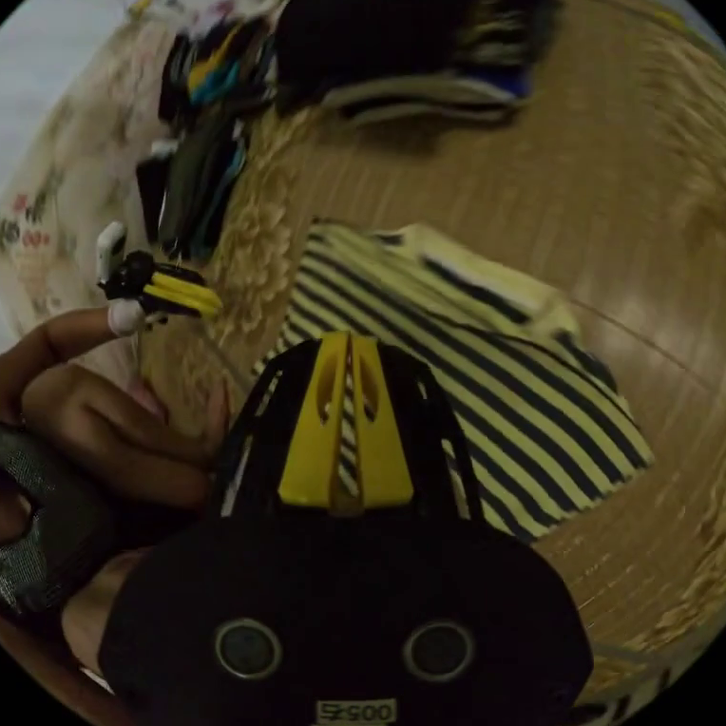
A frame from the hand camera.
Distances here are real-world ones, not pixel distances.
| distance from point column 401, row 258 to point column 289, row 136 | 0.527 meters. |
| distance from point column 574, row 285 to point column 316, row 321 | 0.410 meters. |
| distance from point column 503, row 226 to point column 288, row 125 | 0.657 meters. |
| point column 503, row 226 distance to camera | 0.294 meters. |
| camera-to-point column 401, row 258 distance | 0.384 meters. |
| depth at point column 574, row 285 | 0.250 meters. |
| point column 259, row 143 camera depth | 0.611 meters. |
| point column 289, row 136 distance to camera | 0.533 meters. |
